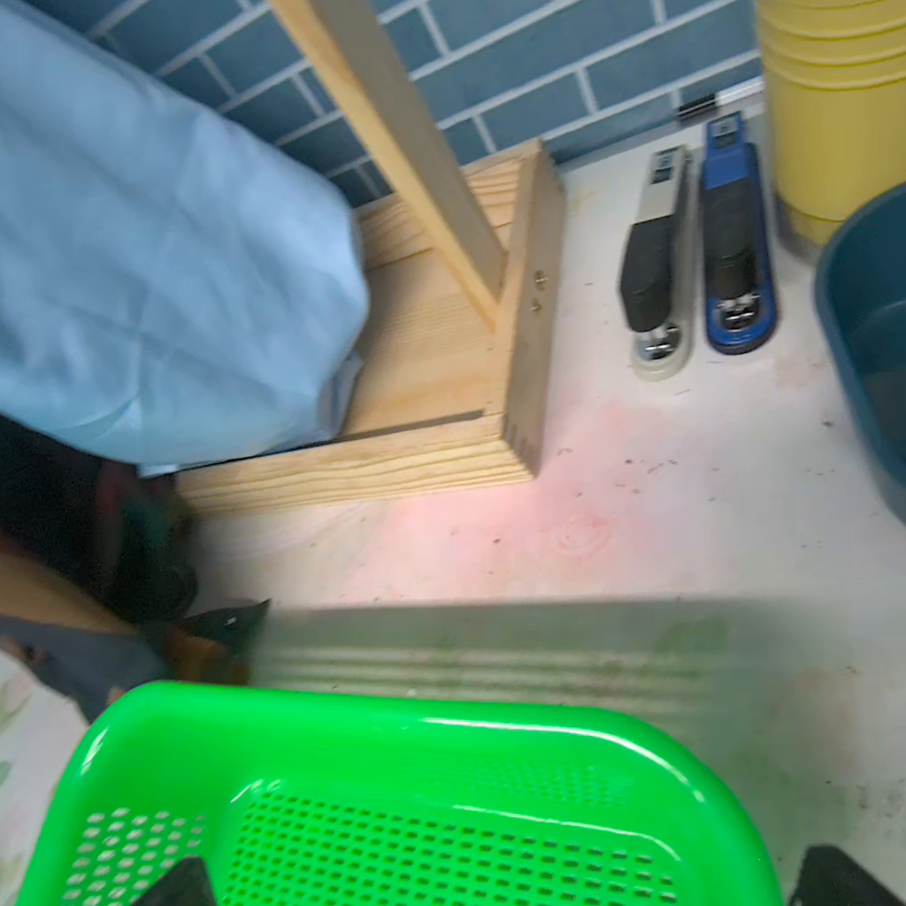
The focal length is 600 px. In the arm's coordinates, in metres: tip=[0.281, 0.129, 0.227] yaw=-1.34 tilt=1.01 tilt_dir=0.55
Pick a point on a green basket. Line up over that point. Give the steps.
Green basket: at (481, 872)
Where the gripper would land: (713, 870)
Gap right in the picture ≈ -0.115 m
Gap up in the picture ≈ -0.002 m
Picture right, in the arm's axes = (cos(yaw), sin(yaw)) = (cos(-1.34), sin(-1.34)) = (0.229, -0.973)
Picture up, in the arm's axes = (-sin(yaw), cos(yaw)) = (0.973, 0.229)
Move = gap right * picture right + gap up * picture up = -0.115 * (0.229, -0.973) + (-0.002) * (0.973, 0.229) = (-0.028, 0.111) m
Goal = tip + move = (0.281, 0.129) + (-0.028, 0.111) = (0.253, 0.240) m
Length of the move = sqrt((-0.028)^2 + 0.111^2) = 0.114 m
Lined up before the move (within 0.02 m)? 0.114 >= 0.02, so no
